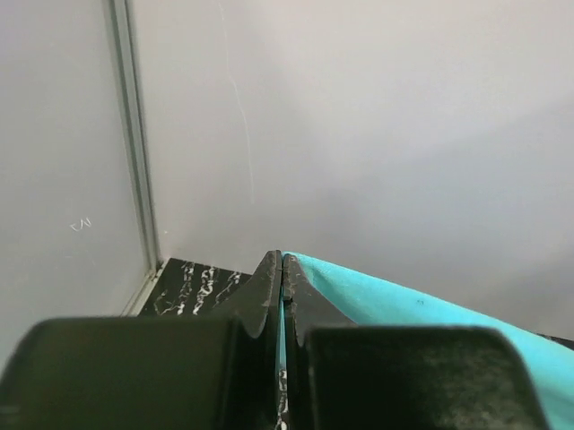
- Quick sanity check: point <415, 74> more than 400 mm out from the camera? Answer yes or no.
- yes
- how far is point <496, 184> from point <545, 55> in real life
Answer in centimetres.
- 22.2 cm
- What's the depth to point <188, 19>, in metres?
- 0.527 m
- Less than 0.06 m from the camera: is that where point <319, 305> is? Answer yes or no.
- no
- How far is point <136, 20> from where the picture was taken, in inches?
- 21.2 in
